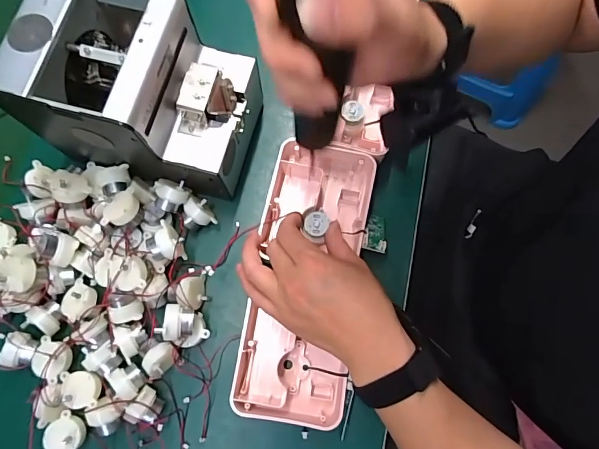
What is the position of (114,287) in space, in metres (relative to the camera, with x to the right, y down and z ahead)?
(-0.173, 0.059, 0.379)

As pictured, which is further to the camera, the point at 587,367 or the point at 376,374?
the point at 587,367

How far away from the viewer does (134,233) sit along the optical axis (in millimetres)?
404

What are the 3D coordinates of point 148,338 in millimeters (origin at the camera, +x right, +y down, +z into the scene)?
(-144, 109, 386)

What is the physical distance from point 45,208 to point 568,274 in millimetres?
601

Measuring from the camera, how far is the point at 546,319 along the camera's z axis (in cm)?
49.4

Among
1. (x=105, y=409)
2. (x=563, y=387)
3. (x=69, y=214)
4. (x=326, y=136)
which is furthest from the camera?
(x=563, y=387)

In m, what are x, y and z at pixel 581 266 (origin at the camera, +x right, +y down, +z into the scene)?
(0.350, 0.053, 0.496)

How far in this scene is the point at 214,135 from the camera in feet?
1.22

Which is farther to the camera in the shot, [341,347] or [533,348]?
[533,348]

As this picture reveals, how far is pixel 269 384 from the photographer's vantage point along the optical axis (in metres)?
0.39

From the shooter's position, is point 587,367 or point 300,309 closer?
point 300,309

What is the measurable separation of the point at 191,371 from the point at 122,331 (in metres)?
0.07

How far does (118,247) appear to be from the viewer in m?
0.40

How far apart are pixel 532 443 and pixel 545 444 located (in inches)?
0.51

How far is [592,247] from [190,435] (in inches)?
19.99

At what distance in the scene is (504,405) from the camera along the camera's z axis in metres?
0.46

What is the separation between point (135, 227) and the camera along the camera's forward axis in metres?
0.40

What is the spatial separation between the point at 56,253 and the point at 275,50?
29.8cm

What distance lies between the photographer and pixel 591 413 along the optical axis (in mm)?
432

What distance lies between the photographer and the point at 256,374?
0.39 meters

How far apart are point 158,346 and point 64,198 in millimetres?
168

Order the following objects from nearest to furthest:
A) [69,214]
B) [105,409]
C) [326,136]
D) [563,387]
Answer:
[326,136] → [105,409] → [69,214] → [563,387]
